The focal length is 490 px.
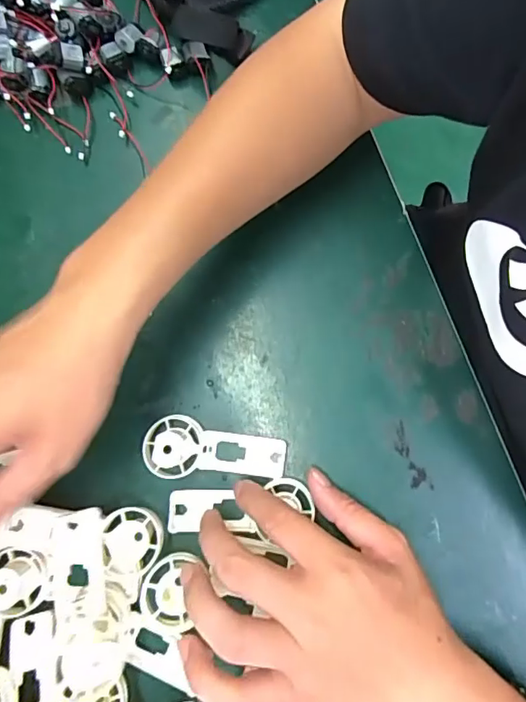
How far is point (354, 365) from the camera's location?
0.36 m

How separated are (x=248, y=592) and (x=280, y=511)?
0.04 meters

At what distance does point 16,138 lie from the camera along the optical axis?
41.2 centimetres

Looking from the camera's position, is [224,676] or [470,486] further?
[470,486]

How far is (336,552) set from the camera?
28.8 centimetres

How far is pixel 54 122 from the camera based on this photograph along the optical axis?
408mm

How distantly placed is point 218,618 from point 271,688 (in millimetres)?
46

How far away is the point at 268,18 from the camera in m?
0.40

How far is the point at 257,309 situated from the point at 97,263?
0.13m

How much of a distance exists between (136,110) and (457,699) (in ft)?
1.49

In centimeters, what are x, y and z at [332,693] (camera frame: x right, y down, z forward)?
(3.8, 16.9, 28.1)

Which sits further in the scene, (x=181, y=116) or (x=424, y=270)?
(x=181, y=116)

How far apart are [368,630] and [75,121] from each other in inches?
16.62

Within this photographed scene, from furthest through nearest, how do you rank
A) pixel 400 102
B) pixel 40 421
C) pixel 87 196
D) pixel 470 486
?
1. pixel 87 196
2. pixel 470 486
3. pixel 400 102
4. pixel 40 421

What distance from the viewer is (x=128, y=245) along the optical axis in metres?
0.28

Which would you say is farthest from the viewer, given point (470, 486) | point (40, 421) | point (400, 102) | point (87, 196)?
point (87, 196)

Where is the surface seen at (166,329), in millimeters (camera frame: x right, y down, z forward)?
(-70, -20, 382)

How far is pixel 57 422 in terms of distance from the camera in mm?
267

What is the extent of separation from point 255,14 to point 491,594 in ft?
1.59

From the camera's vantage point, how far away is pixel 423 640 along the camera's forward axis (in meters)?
0.28

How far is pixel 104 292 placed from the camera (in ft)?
0.90

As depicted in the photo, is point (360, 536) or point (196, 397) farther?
point (196, 397)

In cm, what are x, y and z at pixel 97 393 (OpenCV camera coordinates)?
(-8.3, 1.9, 27.3)
